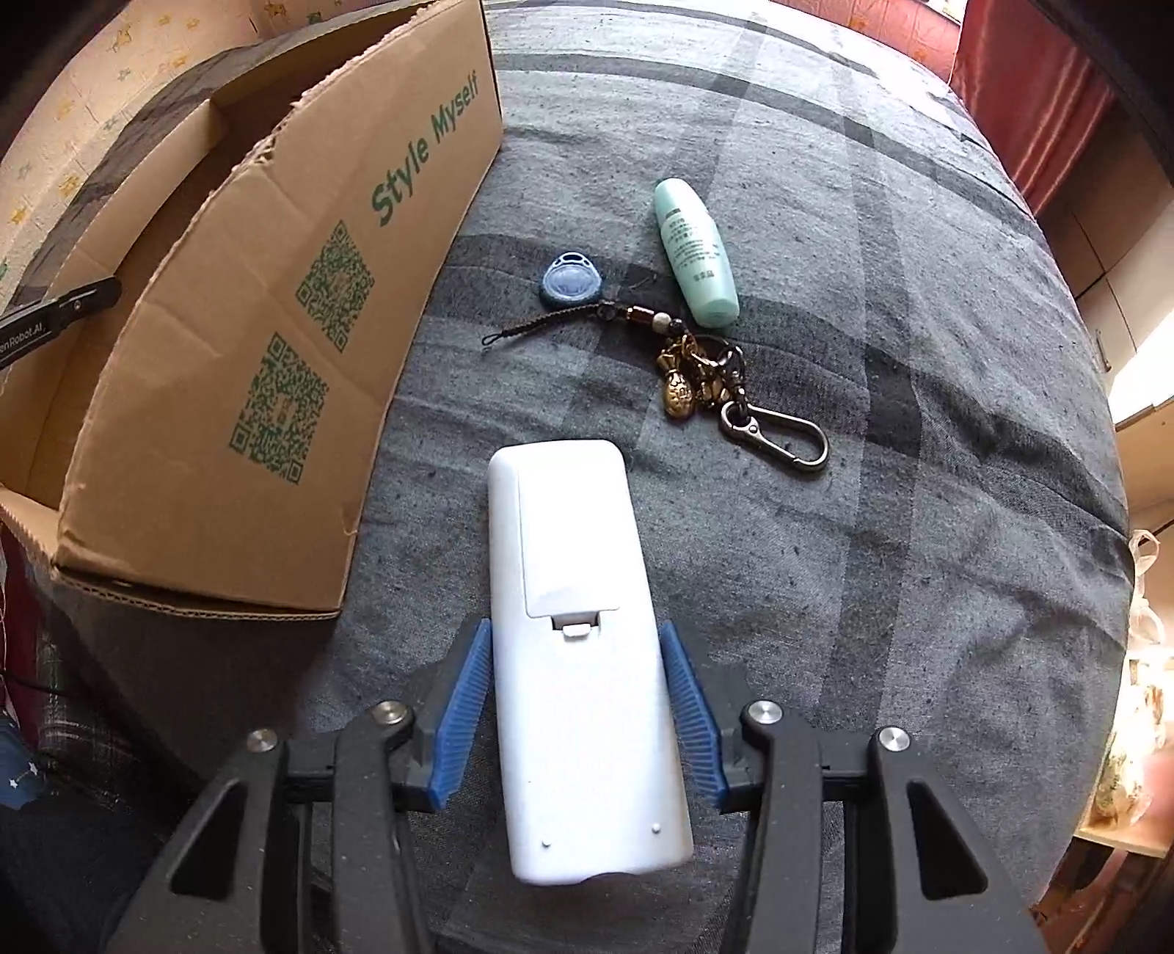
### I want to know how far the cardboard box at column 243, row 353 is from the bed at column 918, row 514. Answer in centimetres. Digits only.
22.8

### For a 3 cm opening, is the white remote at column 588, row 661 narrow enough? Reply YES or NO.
NO

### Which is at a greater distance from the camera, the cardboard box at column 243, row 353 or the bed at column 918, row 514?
bed

